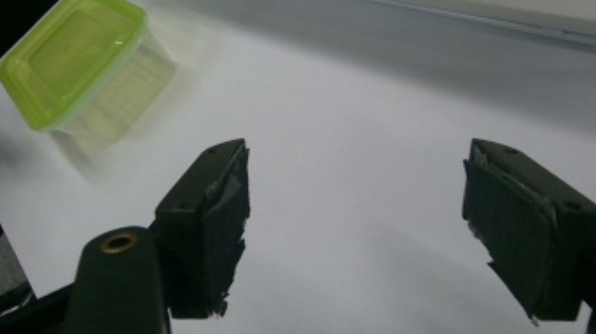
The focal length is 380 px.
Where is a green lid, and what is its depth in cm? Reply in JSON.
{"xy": [56, 67], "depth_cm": 28.6}
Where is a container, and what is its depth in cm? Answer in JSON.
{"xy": [84, 72], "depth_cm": 26.2}
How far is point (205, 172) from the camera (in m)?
0.083
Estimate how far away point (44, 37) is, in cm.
32.5
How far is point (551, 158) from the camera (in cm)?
16.5
